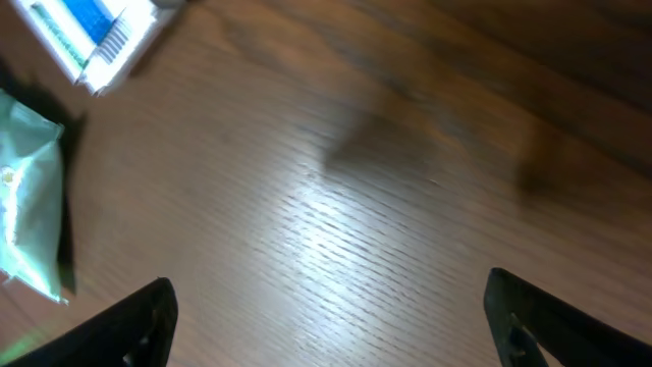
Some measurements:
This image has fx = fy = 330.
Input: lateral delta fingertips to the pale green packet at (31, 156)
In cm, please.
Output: I'd say 14.7 centimeters to the left.
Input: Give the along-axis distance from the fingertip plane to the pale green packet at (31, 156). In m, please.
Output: Roughly 0.081 meters ahead of the tips.
